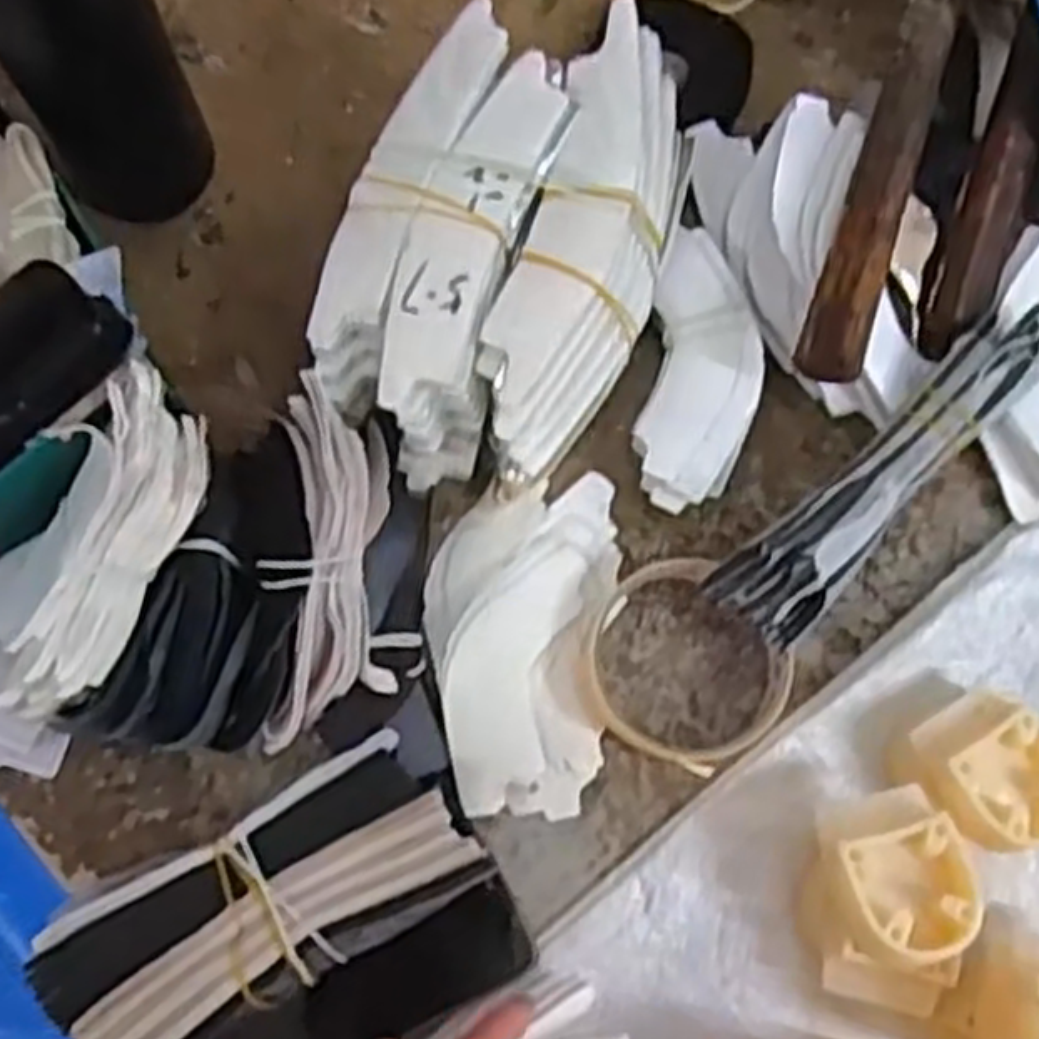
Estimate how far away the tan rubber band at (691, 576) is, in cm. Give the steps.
Edge pixels: (619, 581), (753, 748)
Real size ≈ 9.1 cm
Apparent size = sqrt((753 - 619)^2 + (748 - 581)^2) = 214 px
Focal length ≈ 1200 px
Depth = focal length * real size / apparent size = 1200 * 9.1 / 214 = 51.0 cm
